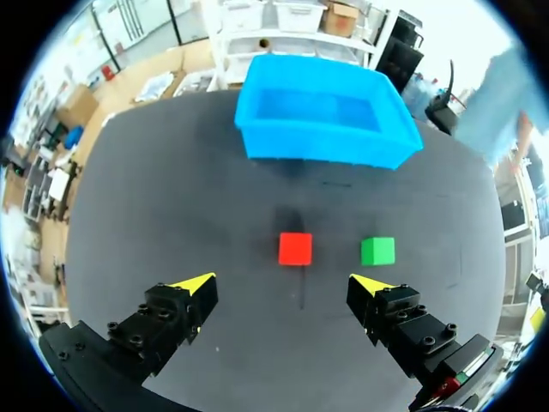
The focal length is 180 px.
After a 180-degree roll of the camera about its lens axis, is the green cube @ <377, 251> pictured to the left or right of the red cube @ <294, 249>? left
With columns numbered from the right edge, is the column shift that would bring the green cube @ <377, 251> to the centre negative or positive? positive
